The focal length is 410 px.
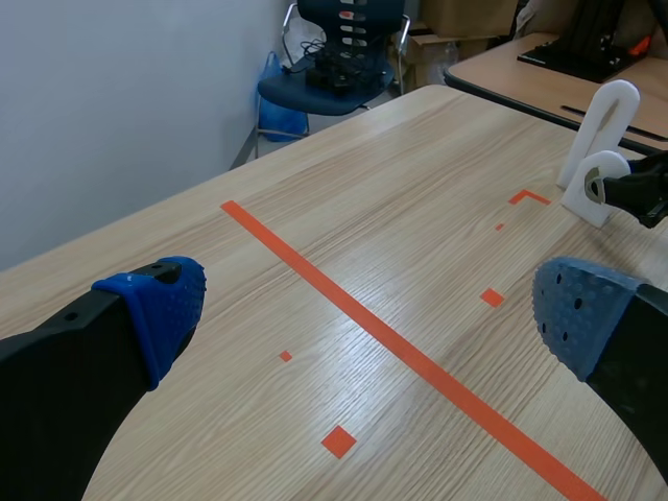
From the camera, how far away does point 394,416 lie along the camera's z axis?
33.1 cm

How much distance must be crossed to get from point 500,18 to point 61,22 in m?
1.99

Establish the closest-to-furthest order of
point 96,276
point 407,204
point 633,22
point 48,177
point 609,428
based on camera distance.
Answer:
point 609,428 < point 96,276 < point 407,204 < point 48,177 < point 633,22

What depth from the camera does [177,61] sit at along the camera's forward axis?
1209 millimetres

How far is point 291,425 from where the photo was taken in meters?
0.33

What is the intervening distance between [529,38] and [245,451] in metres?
1.16

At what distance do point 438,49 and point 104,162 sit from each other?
71.13 inches

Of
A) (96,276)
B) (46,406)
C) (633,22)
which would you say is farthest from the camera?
(633,22)

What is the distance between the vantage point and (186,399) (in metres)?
0.34

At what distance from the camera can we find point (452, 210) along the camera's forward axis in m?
0.53

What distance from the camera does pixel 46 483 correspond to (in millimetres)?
64

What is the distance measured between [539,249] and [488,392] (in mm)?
208

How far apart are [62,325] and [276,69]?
2081mm

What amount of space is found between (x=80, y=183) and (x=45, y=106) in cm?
17.5

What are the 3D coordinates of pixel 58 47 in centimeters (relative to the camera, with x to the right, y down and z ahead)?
(-54.0, -41.0, 78.7)

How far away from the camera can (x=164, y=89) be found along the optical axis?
116.5 centimetres

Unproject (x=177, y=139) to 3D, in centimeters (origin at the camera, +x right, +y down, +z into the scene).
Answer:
(-50.4, -37.7, 128.9)

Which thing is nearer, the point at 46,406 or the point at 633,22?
the point at 46,406

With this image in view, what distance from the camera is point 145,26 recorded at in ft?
3.40

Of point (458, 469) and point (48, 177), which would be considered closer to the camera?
point (458, 469)

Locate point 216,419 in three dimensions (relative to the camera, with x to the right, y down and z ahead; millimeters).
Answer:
(-98, 130, 330)

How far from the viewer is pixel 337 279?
1.441ft
